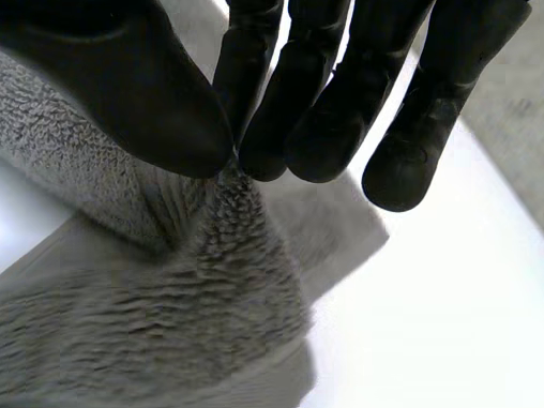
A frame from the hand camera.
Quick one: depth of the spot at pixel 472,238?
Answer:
Around 44.6 cm
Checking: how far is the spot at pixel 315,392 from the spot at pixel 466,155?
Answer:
Around 44.5 cm
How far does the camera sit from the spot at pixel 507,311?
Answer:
Around 40.5 cm
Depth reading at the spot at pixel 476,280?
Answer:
Around 40.0 cm
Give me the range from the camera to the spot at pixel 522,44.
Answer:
Around 56.5 cm
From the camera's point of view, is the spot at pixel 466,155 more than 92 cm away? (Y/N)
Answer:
N
